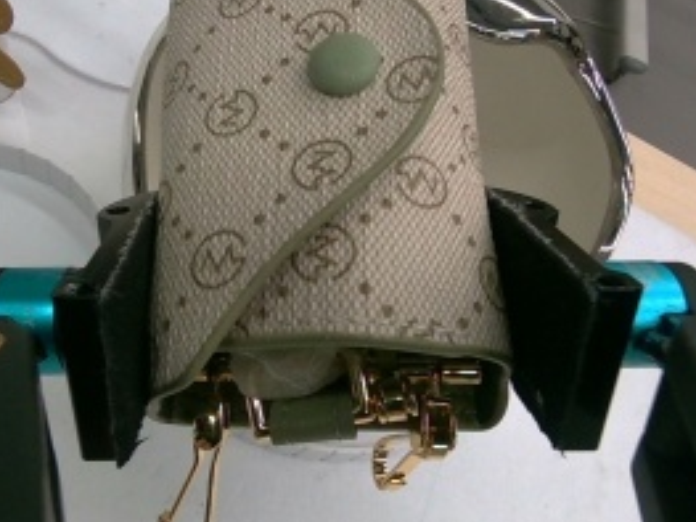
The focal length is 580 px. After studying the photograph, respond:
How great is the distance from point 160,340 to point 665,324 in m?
0.074

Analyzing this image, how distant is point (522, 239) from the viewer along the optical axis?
3.76 inches

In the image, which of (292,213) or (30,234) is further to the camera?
(30,234)

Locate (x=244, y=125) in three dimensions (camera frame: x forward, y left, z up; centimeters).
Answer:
(9.5, 1.7, 2.3)

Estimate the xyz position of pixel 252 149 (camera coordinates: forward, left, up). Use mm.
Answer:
(93, 16, 18)

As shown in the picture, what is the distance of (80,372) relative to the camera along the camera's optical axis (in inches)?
2.93

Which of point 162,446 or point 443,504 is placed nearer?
point 162,446

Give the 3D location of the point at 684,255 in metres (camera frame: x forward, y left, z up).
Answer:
(0.325, -0.174, 0.003)

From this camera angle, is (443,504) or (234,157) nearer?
(234,157)

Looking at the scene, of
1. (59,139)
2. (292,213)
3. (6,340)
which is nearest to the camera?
(6,340)

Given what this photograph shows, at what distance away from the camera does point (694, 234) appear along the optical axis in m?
0.350

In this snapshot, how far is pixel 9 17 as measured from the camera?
0.166 m

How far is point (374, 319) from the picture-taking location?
0.084m

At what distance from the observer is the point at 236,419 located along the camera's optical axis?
0.093 meters

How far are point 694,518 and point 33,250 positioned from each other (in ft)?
0.640

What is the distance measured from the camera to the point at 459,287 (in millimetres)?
91

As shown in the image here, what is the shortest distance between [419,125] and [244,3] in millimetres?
40

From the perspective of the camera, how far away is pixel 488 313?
94mm

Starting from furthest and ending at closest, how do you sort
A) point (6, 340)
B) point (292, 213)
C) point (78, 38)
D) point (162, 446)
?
1. point (78, 38)
2. point (162, 446)
3. point (292, 213)
4. point (6, 340)

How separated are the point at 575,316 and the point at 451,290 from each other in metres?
0.017

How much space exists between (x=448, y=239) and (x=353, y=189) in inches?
0.67

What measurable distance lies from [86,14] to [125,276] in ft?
0.710

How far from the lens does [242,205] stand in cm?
9.0
